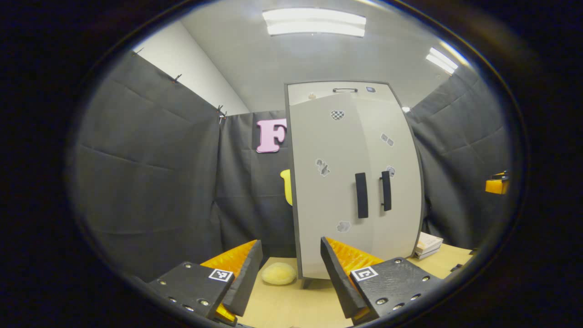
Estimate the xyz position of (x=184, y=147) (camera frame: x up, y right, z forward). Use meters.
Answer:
(0.067, -0.332, 0.360)

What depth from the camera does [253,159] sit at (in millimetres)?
508

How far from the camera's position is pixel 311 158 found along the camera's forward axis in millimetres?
245

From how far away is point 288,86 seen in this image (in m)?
0.298

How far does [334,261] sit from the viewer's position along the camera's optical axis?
0.080 m

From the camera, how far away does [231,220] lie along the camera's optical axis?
1.523ft

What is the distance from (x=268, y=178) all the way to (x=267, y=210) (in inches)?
5.09

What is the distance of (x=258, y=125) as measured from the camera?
53.4 centimetres

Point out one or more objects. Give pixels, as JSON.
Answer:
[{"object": "bench", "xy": [291, 300]}, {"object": "cabinet", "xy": [355, 182]}]

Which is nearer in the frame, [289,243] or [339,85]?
[339,85]

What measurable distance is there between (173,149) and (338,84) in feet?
1.590

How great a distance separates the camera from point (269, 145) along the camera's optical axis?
0.524m

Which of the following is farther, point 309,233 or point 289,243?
point 289,243

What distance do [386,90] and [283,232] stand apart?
0.600m

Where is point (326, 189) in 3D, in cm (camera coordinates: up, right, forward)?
(-4.3, 5.7, 22.8)

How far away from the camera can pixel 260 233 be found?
47.1cm

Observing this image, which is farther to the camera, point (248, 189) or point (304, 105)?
point (248, 189)

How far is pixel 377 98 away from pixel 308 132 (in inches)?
7.70
